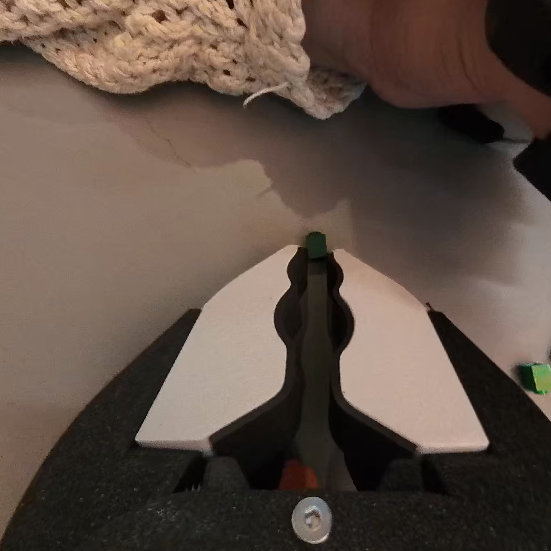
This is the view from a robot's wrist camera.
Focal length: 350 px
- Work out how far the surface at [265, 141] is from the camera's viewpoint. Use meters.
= 0.160
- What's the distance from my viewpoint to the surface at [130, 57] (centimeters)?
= 14.5
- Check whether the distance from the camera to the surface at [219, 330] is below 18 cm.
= yes
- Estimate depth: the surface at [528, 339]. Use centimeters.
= 13.5
